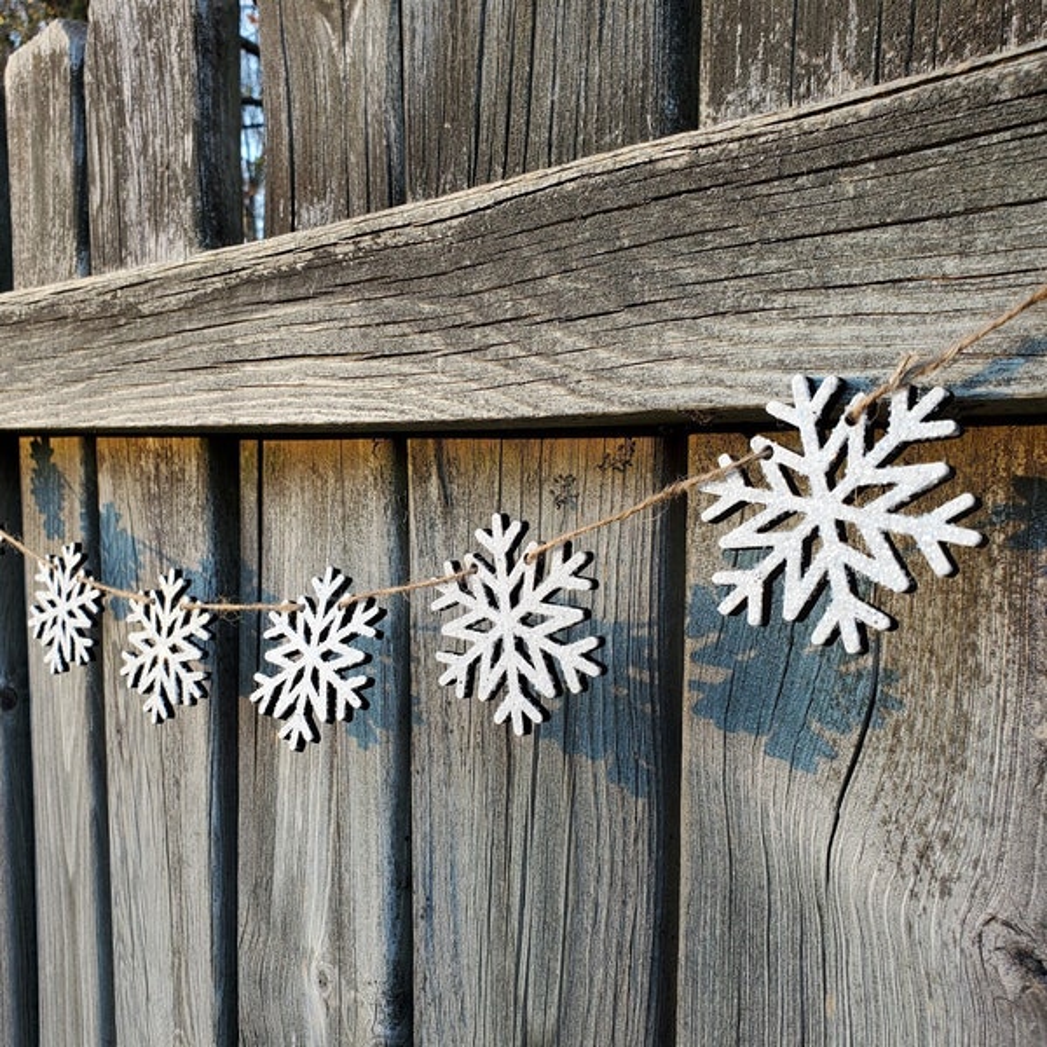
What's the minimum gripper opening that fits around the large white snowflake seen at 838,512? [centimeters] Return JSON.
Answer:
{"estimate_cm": 9}
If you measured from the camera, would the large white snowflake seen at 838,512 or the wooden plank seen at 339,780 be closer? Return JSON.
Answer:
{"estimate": "large white snowflake"}
